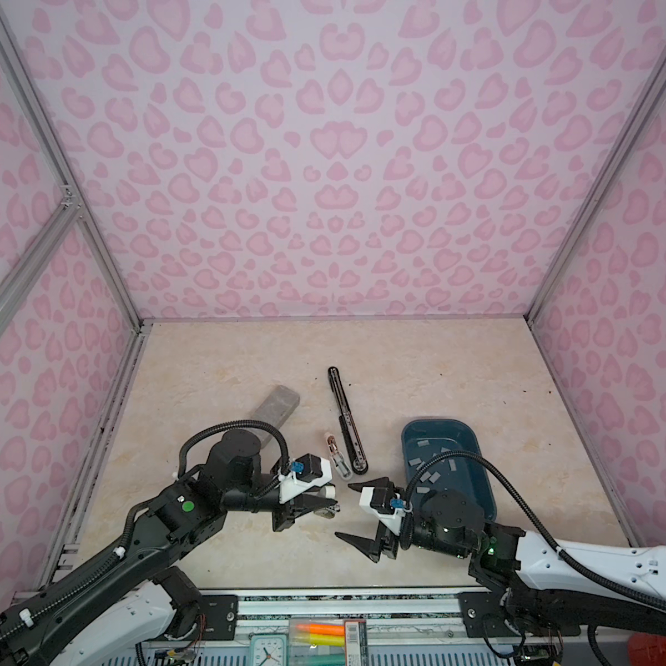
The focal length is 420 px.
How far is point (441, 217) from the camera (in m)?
1.023
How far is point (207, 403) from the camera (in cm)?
105.6
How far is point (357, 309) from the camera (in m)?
1.246
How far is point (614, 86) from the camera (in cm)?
81.2
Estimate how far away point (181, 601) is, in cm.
63.5
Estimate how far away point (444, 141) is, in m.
0.893
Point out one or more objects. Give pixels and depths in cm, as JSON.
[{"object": "black long stapler", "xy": [353, 441], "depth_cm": 94.8}, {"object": "aluminium base rail", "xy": [403, 626], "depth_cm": 74.0}]
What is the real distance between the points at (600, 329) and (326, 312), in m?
0.706
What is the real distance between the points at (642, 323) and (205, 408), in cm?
100.2
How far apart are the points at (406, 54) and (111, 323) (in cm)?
95.5
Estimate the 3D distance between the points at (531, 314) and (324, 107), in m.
0.839
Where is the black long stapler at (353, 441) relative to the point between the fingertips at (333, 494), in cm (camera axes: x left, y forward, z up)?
-6.0, 25.8, 3.4
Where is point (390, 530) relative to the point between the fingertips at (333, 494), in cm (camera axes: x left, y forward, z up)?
-8.6, -4.5, -4.0
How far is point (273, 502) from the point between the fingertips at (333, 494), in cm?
11.4
